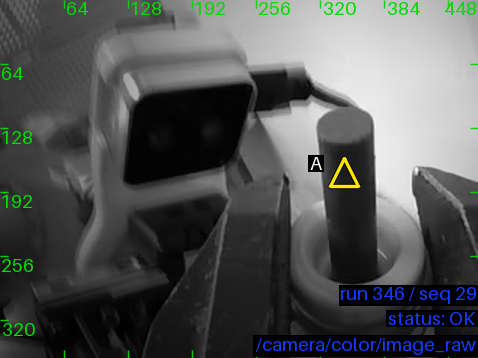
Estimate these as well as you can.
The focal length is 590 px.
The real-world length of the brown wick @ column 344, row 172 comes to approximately 0.025 metres.
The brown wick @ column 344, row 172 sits 0.078 metres from the camera.
